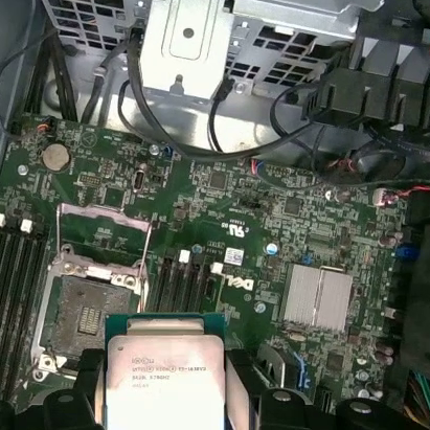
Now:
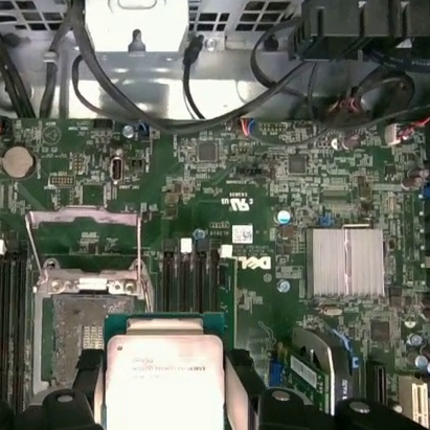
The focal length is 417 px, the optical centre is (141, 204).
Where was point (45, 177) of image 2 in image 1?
[76, 174]
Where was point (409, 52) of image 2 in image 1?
[401, 134]
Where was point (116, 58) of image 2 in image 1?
[158, 93]
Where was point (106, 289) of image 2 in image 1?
[109, 279]
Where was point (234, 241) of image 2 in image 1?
[226, 260]
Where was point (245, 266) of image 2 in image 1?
[230, 283]
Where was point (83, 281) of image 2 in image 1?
[91, 269]
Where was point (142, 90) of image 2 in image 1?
[173, 116]
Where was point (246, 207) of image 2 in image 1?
[241, 234]
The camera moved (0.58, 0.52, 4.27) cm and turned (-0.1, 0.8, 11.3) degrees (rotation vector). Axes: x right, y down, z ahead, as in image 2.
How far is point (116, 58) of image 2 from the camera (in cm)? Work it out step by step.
Match in image 1: (158, 93)
Lens distortion: small
Corrected for the turn = (158, 93) rotated by (0.1, -0.8, -11.3) degrees = (130, 92)
Parallax in y = 92 - 58 = 34 px
Pixels from centre = 92 - 204 = -112 px
Depth = (focal length * move down - pixels from centre * move ahead) / parallax = (417 * 0.52 - (-112) * 4.27) / 34 = (216.84 - (-478.24)) / 34 = 695.08 / 34 = 20.4 cm
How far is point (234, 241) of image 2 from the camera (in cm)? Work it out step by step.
Match in image 1: (226, 260)
Lens distortion: small
Corrected for the turn = (226, 260) rotated by (0.1, -0.8, -11.3) degrees = (229, 242)
Parallax in x = 229 - 234 = -5 px, too small to triangulate
Estimated depth: about 26.6 cm
